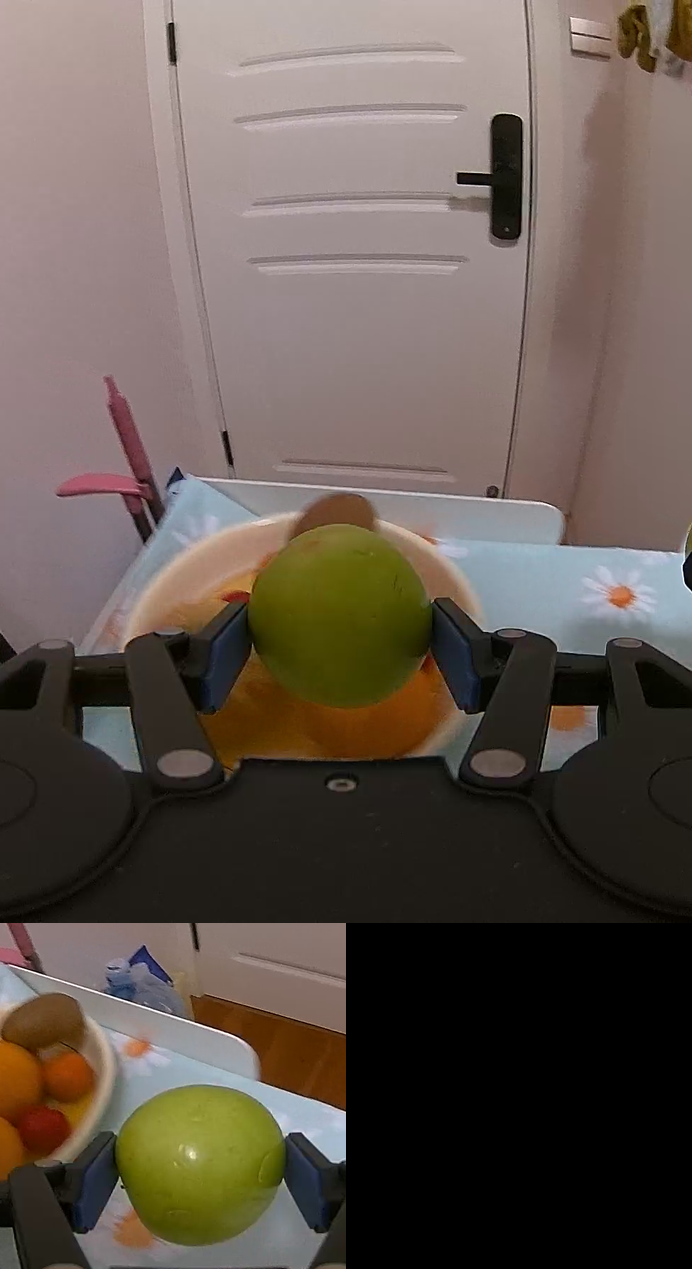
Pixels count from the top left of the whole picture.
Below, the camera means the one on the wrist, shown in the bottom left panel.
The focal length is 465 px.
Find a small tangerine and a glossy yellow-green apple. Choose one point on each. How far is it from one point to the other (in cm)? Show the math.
Small tangerine: at (68, 1076), depth: about 32.3 cm
Glossy yellow-green apple: at (200, 1166), depth: about 11.6 cm
Gap in the image plane: about 9.3 cm
Depth gap = 32.3 - 11.6 = 20.7 cm
Distance = sqrt(gap in the image plane^2 + depth gap^2) = sqrt(9.3^2 + 20.7^2) = 22.7 cm
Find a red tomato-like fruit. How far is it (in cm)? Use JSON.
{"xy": [43, 1126], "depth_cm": 29.2}
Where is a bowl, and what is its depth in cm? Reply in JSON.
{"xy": [103, 1054], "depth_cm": 32.8}
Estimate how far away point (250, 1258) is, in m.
0.237
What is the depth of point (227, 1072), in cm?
34.2
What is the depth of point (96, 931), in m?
1.195
